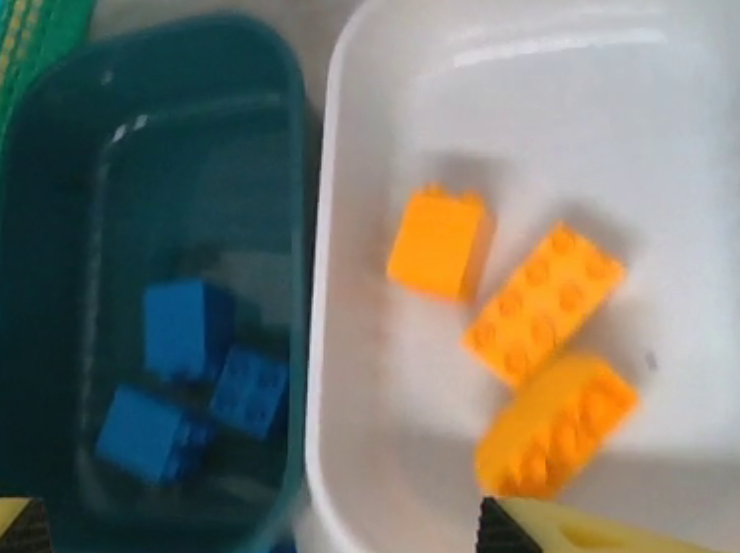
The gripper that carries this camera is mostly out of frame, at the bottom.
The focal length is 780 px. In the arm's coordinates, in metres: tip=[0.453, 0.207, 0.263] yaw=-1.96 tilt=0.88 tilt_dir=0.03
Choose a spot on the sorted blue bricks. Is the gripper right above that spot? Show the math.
Sorted blue bricks: pixel (145, 433)
Where the gripper would land: (541, 512)
Offset right in the picture ≈ -0.162 m
Offset up in the picture ≈ 0.035 m
Picture right, in the arm's axes = (cos(yaw), sin(yaw)) = (cos(-1.96), sin(-1.96)) = (-0.379, -0.925)
Picture up, in the arm's axes = (-sin(yaw), cos(yaw)) = (0.925, -0.379)
Move = offset right × picture right + offset up × picture up = -0.162 × (-0.379, -0.925) + 0.035 × (0.925, -0.379) = (0.094, 0.137) m
Target = tip + move = (0.453, 0.207) + (0.094, 0.137) = (0.547, 0.344) m
Length of the move = √(0.094² + 0.137²) = 0.166 m
Lined up (within 0.02 m)? 0.166 ≥ 0.02, so no
